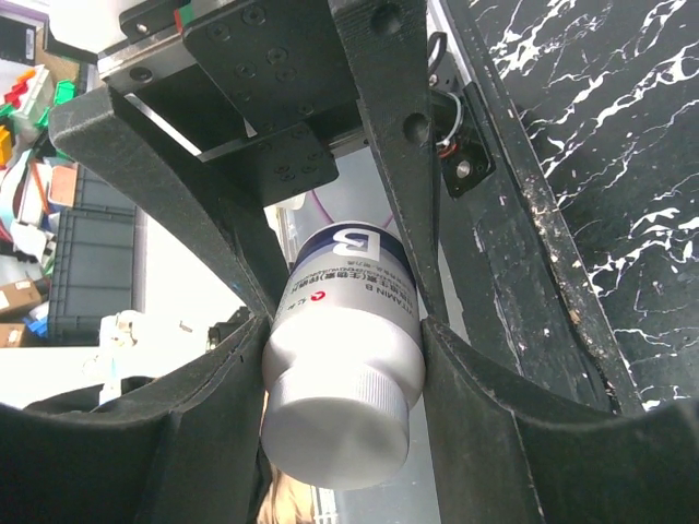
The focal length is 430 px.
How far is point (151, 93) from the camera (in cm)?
13.8
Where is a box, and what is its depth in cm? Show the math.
Position in the image: (20, 297)
Edge pixels: (13, 282), (23, 314)
Apparent size = √((23 − 13)² + (314 − 282)²) = 34 px
True size ≈ 15.8 cm
Distance from the camera = focal length × true size ÷ apparent size = 430 × 15.8 ÷ 34 = 199.8 cm
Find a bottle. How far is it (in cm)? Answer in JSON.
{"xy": [343, 362], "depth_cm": 11.1}
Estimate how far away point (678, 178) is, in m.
0.331
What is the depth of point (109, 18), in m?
0.114
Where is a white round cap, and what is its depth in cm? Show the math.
Position in the image: (335, 420)
Edge pixels: (263, 425), (408, 428)
Apparent size = √((408 − 263)² + (428 − 425)²) = 145 px
True size ≈ 3.7 cm
Distance from the camera = focal length × true size ÷ apparent size = 430 × 3.7 ÷ 145 = 11.0 cm
